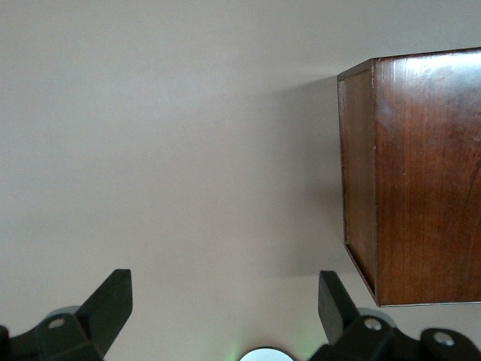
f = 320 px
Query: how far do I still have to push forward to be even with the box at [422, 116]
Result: ~9.8 in
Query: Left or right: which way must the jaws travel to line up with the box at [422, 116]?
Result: right
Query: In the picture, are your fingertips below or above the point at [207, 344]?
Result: above
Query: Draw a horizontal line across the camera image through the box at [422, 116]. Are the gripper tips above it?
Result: no
